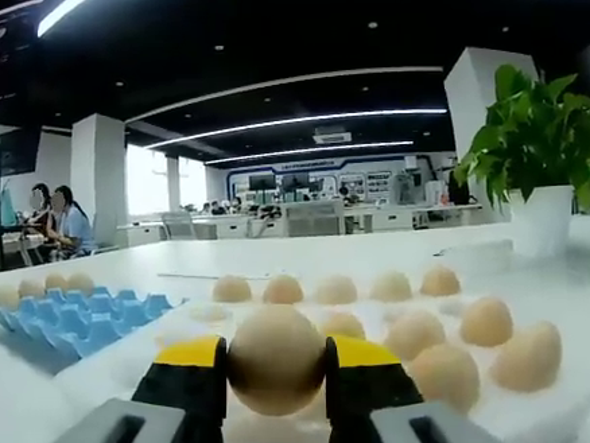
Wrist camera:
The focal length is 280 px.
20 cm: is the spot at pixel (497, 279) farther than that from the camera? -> yep
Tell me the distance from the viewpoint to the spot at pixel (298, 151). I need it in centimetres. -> 520.3 cm
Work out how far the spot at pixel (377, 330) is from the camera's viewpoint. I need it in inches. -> 7.3 in
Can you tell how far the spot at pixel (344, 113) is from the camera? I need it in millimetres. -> 4797 mm
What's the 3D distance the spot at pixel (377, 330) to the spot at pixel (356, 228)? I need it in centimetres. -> 255.6 cm
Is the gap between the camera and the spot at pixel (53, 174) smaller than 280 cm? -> nope
